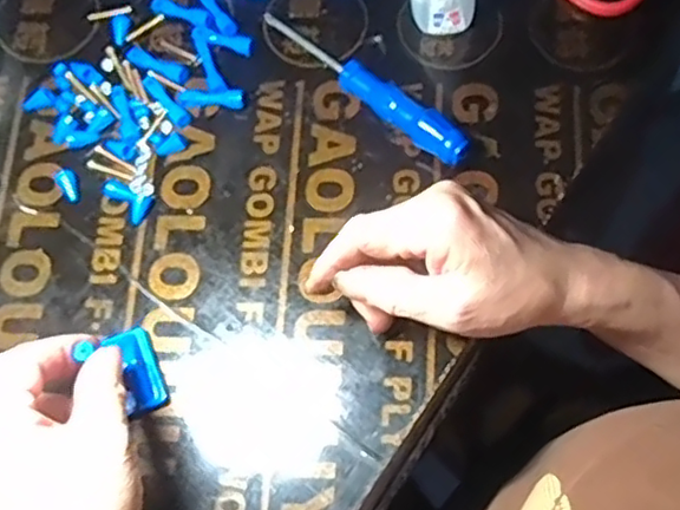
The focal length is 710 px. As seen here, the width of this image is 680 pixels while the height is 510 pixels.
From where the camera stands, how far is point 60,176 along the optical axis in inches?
17.49

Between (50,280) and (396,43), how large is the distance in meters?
0.241

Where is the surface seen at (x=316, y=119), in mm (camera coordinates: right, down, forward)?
(-10, -77, 439)

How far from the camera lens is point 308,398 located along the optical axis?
0.548 m

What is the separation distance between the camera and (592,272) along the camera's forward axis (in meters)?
0.332

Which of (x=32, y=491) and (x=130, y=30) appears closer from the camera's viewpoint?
(x=32, y=491)

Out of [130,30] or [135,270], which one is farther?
[130,30]

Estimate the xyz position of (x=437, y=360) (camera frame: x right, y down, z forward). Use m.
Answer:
(0.052, 0.056, 0.369)

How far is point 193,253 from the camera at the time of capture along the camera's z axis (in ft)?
1.369

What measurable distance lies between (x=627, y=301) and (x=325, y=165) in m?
0.189

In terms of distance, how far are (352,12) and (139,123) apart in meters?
0.143

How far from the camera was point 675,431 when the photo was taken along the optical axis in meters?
0.266

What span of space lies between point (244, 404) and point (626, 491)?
1.149ft

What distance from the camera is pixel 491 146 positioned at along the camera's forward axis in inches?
16.30

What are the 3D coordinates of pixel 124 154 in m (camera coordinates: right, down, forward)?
(-0.118, -0.054, 0.444)

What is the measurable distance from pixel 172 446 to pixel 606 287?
0.233 m

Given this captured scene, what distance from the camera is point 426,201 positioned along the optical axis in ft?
1.079

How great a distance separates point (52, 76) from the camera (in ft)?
1.555

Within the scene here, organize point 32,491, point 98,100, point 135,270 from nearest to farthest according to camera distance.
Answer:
point 32,491 → point 135,270 → point 98,100

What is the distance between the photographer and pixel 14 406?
0.312 m

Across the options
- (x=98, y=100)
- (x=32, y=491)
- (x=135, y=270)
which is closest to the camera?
(x=32, y=491)

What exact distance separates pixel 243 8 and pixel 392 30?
0.092 meters
